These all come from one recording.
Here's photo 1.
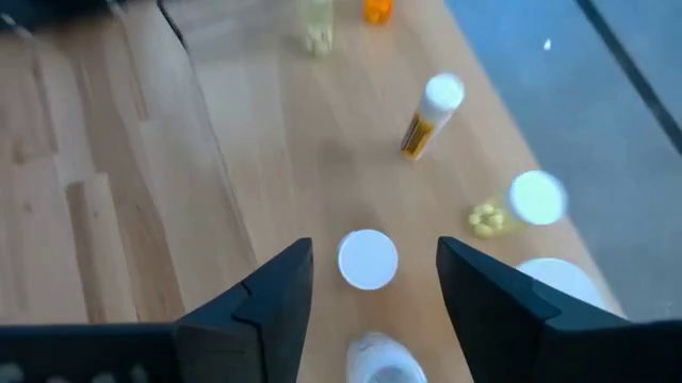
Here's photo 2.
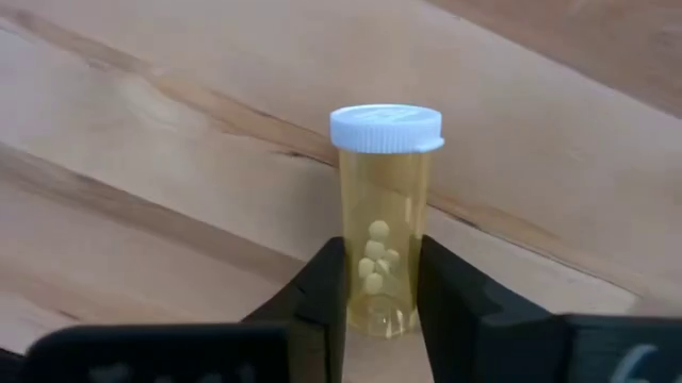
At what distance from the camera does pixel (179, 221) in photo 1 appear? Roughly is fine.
about 357mm
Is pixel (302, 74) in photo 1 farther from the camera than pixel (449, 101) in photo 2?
yes
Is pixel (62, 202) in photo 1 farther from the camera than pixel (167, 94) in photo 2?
yes
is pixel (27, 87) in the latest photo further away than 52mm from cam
yes
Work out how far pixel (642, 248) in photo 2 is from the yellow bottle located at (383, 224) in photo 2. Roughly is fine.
about 95mm
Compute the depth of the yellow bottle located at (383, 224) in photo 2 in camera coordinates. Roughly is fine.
about 93mm
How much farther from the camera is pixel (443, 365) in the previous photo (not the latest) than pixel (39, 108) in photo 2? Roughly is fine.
90mm
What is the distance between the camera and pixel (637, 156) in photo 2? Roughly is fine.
about 106mm
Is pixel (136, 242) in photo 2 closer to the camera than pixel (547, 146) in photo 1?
yes
